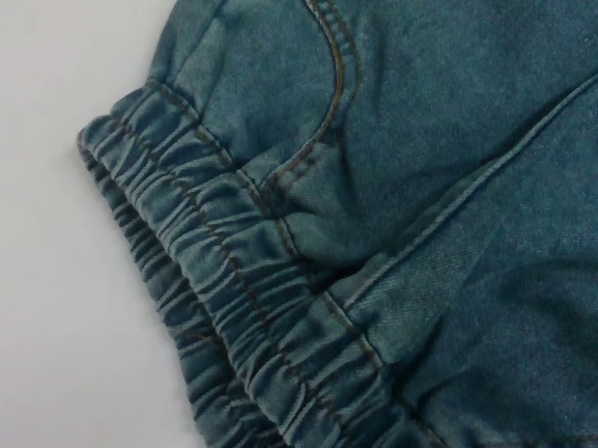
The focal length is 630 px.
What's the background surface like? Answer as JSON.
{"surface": "plain and smooth", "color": "pale grey or white"}
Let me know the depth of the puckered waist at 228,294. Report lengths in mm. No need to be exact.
around 233 millimetres
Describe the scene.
A blue denim garment with a gathered, elastic-looking waistband lies against a plain pale grey or white surface. Brown stitching runs along the waistband and a curved pocket edge. The garment fills most of the view, extending past the right and bottom edges.
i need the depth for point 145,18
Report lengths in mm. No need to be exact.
around 285 millimetres
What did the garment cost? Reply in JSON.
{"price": null, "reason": "The photo doesn't show what it cost, so I can't tell."}
